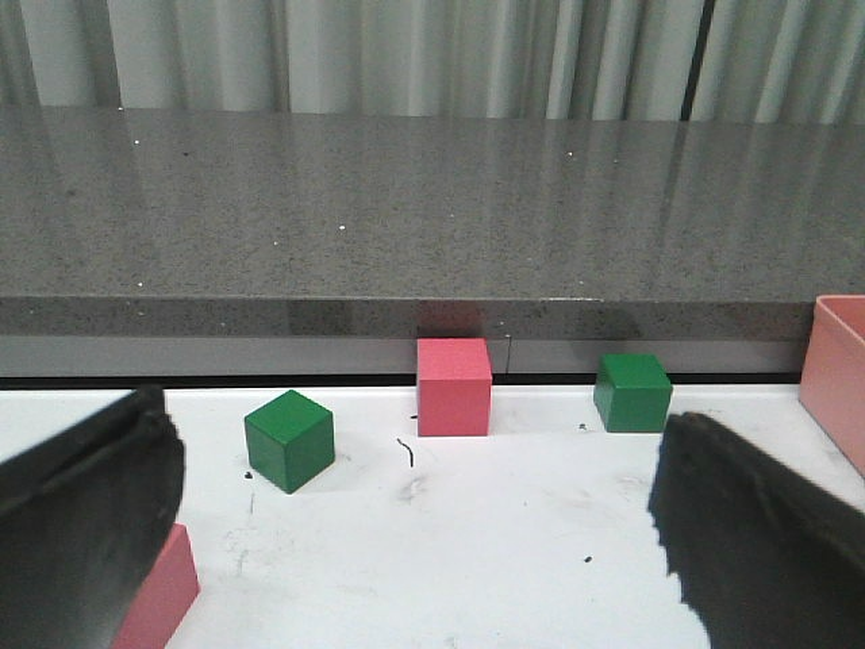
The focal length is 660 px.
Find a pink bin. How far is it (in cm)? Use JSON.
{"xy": [833, 372], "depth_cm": 55.2}
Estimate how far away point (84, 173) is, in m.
0.818
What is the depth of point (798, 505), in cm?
7.2
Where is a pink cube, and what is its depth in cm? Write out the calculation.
Location: (454, 375)
Edge pixels: (454, 338), (454, 436)
Apparent size = 436 - 338 = 98 px
True size ≈ 8.2 cm
Depth = focal length · true size / apparent size = 660 · 8.2 / 98 = 55.2 cm
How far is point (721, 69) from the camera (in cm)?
111.3
